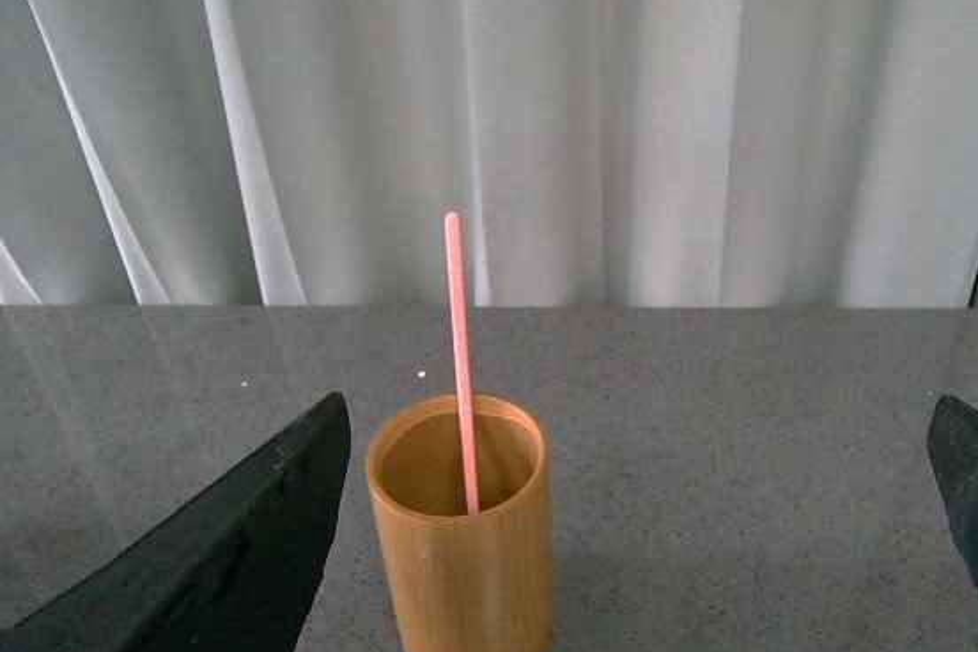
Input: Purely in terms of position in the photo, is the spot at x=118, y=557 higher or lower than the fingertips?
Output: lower
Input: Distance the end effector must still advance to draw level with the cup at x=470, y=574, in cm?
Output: 11.4 centimetres
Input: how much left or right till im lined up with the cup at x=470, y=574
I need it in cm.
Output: left by 4.9 centimetres
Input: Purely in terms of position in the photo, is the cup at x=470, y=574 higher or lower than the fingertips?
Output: lower
